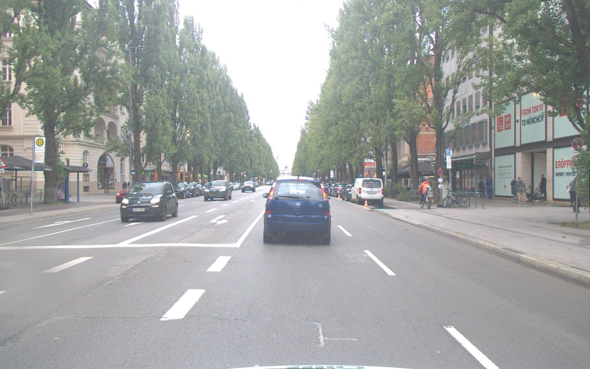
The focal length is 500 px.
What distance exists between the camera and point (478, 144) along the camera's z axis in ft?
146

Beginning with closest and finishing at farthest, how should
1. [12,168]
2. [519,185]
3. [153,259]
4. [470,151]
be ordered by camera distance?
[153,259] → [12,168] → [519,185] → [470,151]

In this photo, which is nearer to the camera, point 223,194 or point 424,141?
point 223,194

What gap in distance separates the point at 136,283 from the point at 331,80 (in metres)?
65.1

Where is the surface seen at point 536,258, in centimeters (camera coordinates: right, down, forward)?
(476, 148, 999)

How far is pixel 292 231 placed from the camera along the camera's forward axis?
1133cm

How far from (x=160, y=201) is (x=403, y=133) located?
19.5m

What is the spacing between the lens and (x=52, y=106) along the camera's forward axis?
1317 inches

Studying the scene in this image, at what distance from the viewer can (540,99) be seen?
18554 millimetres

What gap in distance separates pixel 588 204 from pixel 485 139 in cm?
2844

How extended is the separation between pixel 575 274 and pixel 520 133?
104 ft

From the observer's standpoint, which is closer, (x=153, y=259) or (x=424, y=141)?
(x=153, y=259)

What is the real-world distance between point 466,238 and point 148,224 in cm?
1089

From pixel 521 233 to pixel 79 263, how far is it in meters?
12.3

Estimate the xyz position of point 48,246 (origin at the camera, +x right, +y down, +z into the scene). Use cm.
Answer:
(-613, 150, 1208)

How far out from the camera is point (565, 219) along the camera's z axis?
20.0 m

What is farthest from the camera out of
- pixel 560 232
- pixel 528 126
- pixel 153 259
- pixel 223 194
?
pixel 223 194

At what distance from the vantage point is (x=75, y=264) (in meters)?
9.15

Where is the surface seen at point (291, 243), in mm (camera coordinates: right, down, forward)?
(-192, 1384, 11724)

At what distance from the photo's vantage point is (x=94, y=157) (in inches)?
2226

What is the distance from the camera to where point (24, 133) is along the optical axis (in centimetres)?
4641

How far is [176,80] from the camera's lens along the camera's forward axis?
64.4m

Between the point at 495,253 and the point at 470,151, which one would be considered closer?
the point at 495,253
